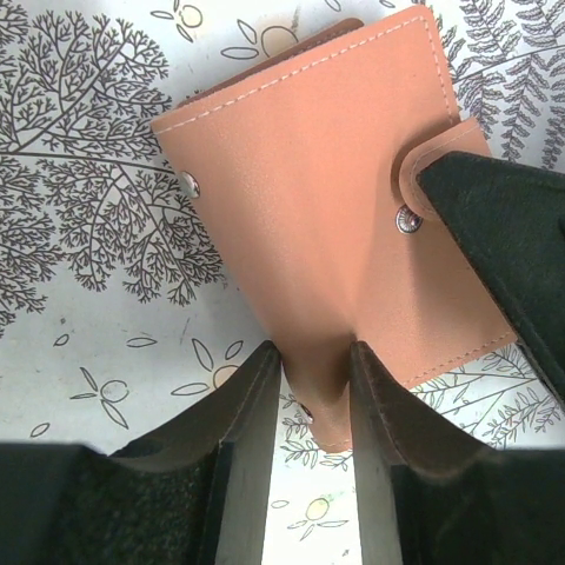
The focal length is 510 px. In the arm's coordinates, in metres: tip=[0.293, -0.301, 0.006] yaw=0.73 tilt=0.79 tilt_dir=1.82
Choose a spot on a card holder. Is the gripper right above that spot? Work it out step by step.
Card holder: pixel (300, 146)
Going straight down, the gripper lands at: (315, 351)
Error right in the image: about -0.010 m
Error up in the image: about 0.057 m
Image right, in the arm's axes = (cos(yaw), sin(yaw)) = (cos(0.73), sin(0.73)) = (0.745, 0.667)
Image up, in the arm's axes = (-sin(yaw), cos(yaw)) = (-0.667, 0.745)
Move = error right * image right + error up * image up = -0.010 * (0.745, 0.667) + 0.057 * (-0.667, 0.745) = (-0.045, 0.036) m
Target = tip + move = (0.293, -0.301) + (-0.045, 0.036) = (0.248, -0.265) m
Distance to move = sqrt((-0.045)^2 + 0.036^2) = 0.058 m
Lined up (within 0.02 m)? 0.058 >= 0.02, so no
